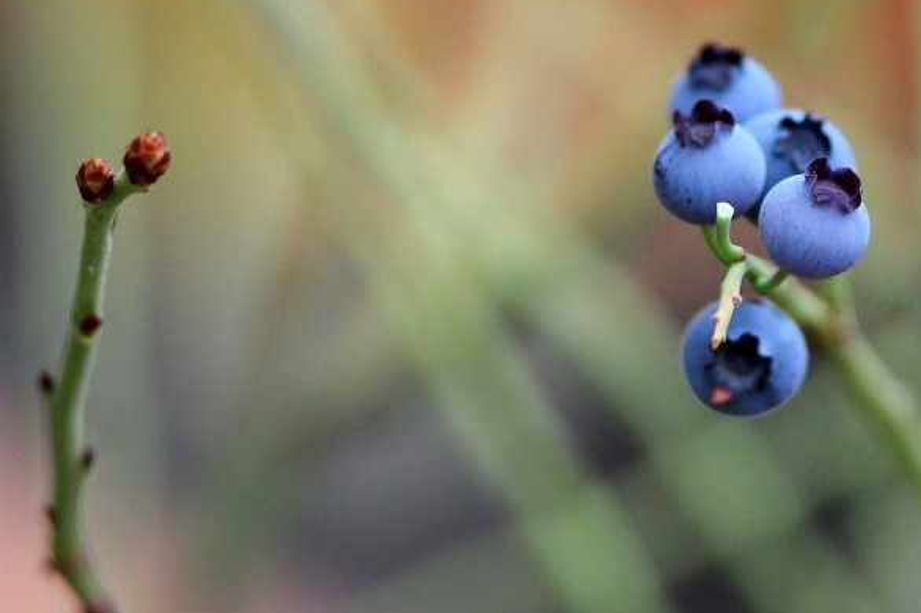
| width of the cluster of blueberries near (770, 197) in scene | 0.5 in |
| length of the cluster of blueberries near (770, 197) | 1.0 in |
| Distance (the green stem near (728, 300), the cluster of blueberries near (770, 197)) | 0.4 in |
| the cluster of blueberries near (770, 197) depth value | 4.8 in |
